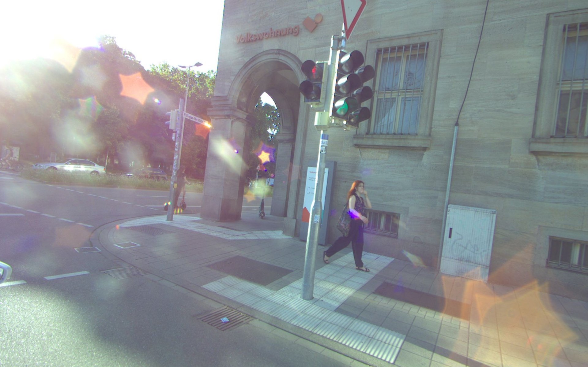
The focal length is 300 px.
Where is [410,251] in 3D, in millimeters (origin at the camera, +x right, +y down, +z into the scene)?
(2450, 1229, 6416)

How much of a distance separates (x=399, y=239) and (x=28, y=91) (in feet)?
112

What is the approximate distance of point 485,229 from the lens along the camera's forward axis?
5.51 meters

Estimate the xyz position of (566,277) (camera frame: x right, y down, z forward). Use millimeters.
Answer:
(4598, 1407, 5123)

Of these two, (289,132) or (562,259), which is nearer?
(562,259)

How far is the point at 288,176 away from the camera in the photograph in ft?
41.9

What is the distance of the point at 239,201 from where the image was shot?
10.3 m

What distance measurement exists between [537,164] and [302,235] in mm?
4849

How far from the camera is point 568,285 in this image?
16.7 ft

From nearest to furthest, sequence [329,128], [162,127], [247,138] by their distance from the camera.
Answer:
[329,128], [247,138], [162,127]

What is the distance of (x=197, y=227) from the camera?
820 cm

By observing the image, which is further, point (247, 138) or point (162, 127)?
point (162, 127)

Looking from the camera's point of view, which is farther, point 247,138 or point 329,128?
point 247,138

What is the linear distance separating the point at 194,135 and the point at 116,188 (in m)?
27.9

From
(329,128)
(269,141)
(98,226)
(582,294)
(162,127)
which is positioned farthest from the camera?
(269,141)

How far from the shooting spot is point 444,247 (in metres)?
5.82

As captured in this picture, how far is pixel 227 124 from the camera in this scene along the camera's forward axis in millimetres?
9359

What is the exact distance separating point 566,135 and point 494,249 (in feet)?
7.36

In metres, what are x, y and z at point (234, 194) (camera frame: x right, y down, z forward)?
(-1.96, 0.09, 9.75)

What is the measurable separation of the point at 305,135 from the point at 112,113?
3139 centimetres

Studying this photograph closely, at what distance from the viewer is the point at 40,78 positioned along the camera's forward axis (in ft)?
92.6

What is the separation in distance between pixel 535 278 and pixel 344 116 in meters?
4.62

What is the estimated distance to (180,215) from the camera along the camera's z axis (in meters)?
10.8
